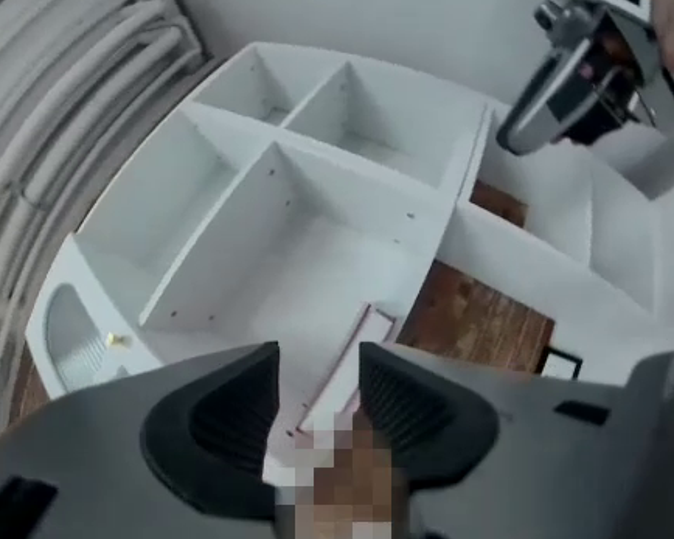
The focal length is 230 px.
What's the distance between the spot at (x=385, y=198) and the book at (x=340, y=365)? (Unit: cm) About 26.0 cm, straight-line.
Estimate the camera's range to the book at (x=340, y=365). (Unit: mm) 261 mm.
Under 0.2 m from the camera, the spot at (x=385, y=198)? no
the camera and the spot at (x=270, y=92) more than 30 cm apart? yes
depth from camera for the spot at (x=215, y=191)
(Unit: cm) Depth: 61.4 cm.
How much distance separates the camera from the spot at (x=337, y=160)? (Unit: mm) Looks like 345 mm.
